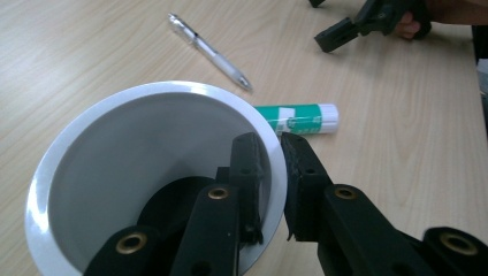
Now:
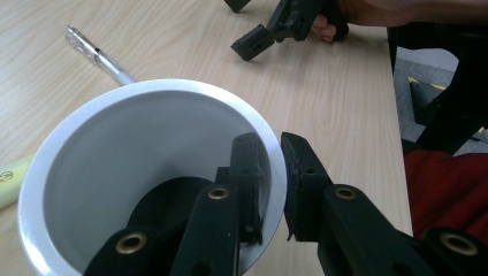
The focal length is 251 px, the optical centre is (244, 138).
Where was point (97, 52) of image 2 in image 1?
[195, 36]
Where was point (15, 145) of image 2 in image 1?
hidden
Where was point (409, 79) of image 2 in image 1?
hidden
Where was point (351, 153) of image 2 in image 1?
[432, 147]
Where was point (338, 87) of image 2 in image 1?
[418, 84]
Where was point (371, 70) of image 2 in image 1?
[453, 69]
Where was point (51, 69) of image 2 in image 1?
[157, 49]
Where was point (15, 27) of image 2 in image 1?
[128, 13]
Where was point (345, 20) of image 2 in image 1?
[430, 17]
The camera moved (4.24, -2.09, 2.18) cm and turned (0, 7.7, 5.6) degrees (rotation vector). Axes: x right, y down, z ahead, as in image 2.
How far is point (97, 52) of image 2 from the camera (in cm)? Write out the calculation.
Same point in image 1: (195, 36)
Lens distortion: small
Corrected for the turn = (195, 36) rotated by (0, -7.7, -5.6) degrees = (149, 39)
Disparity in x = 149 - 97 = 52 px
Pixels from centre = 149 - 244 = -95 px
Depth = (focal length · move right - pixels from centre · move ahead) / disparity = (251 · 4.24 - (-95) · 2.18) / 52 = (1064.24 - (-207.1)) / 52 = 1271.34 / 52 = 24.4 cm
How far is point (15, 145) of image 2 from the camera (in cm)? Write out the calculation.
Same point in image 1: hidden, so can't triangulate
Estimated depth ≈ 18.5 cm
